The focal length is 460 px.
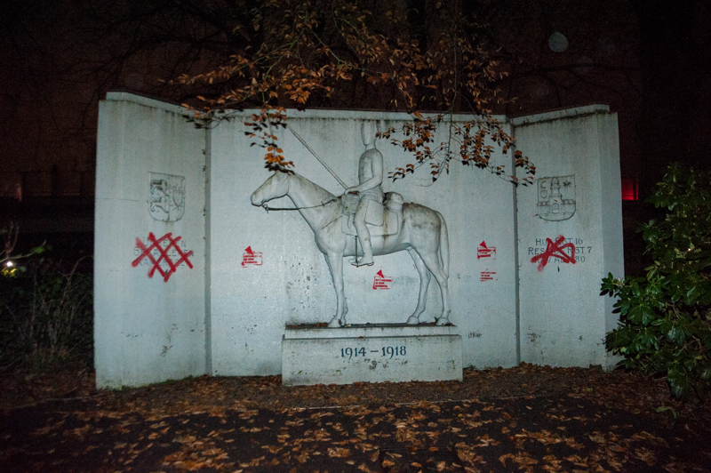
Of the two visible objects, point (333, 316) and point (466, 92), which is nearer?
point (333, 316)

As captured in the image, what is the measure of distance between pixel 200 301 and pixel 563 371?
214 inches

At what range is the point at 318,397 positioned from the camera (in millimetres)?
5578

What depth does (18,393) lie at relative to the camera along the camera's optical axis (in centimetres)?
569

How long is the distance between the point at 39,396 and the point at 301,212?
157 inches

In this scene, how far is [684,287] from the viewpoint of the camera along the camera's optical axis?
4793 mm

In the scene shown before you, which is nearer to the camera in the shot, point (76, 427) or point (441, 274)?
point (76, 427)

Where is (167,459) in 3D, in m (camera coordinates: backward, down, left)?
(-4.03, 1.96, 1.66)

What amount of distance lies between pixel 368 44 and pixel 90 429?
5757 mm

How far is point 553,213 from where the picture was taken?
704 centimetres

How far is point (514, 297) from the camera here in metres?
7.18

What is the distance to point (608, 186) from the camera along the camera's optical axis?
6758 millimetres

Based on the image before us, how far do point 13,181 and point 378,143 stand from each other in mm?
22745

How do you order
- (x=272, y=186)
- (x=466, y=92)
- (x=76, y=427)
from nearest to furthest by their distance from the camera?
(x=76, y=427), (x=272, y=186), (x=466, y=92)

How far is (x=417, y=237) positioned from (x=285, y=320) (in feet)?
7.52

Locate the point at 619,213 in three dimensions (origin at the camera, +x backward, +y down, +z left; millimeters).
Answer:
(-6820, -338, -3940)

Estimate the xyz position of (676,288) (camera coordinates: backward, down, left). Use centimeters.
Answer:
(-482, 55, -339)

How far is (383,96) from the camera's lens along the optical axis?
11945 mm

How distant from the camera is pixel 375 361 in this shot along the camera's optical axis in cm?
615

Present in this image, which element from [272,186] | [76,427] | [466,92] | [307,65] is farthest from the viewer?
[466,92]

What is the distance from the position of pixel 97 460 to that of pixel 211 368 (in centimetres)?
268

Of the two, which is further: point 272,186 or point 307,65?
point 307,65

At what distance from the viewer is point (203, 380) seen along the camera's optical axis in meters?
6.46
